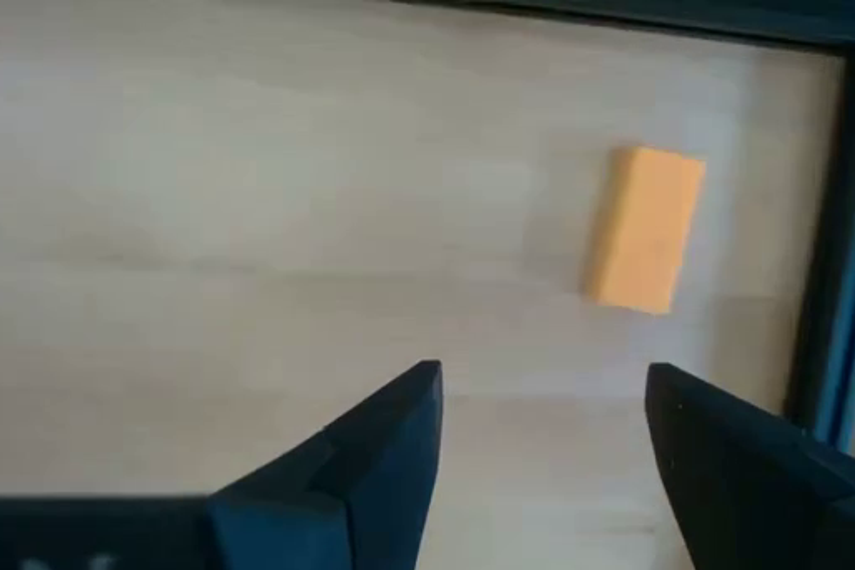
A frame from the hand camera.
Measure longest side of the orange block at pixel [641, 231]. Measure in millimeters. Answer: 60 mm
Tell me the distance from the viewpoint to the orange block at pixel [641, 231]. Measure in millimeters. Answer: 203 mm
The orange block at pixel [641, 231]: how wide? Measure in millimeters. Answer: 34 mm
